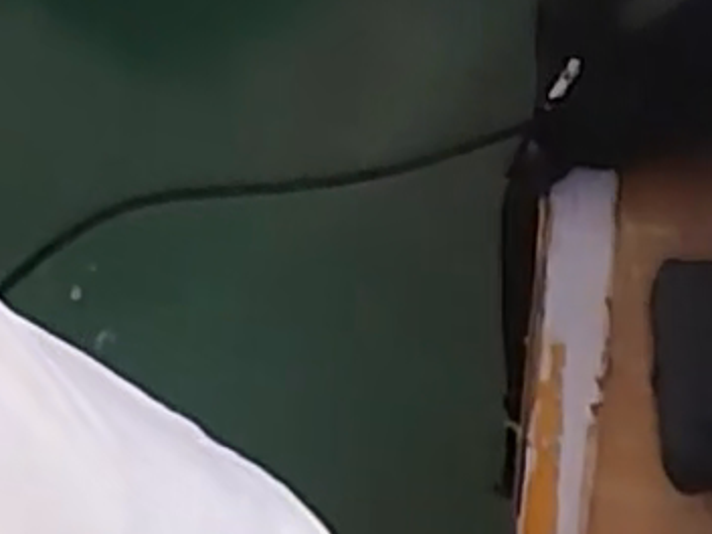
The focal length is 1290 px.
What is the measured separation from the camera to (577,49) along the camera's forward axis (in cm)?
63.0

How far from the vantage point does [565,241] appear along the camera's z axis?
2.073 feet

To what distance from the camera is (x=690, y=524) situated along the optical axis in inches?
20.40

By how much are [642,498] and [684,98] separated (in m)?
0.203

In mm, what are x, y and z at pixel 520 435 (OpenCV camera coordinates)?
(72, 74, 559)

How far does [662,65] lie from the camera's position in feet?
2.023

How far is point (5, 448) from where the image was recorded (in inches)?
13.01

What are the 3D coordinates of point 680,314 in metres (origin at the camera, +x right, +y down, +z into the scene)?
(0.144, 0.021, 0.561)

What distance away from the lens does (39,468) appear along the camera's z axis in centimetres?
34.0

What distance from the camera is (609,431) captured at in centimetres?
54.5

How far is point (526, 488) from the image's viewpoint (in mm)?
549

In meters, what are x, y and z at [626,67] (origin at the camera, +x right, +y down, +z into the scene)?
(0.133, -0.098, 0.623)

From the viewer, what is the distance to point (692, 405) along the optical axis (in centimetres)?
53.6
